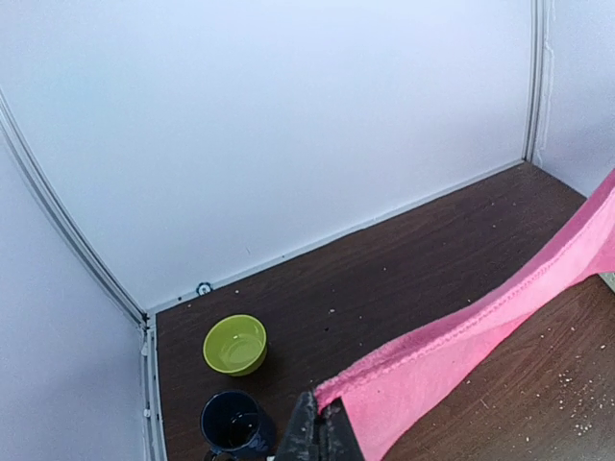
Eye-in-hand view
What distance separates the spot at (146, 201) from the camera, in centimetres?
55.5 cm
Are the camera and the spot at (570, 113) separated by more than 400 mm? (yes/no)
yes
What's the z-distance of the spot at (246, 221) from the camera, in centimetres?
66.2 cm
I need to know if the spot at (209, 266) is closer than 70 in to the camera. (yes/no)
yes
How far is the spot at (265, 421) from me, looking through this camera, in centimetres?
39.2 cm
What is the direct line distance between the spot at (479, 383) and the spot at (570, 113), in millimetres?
764 mm
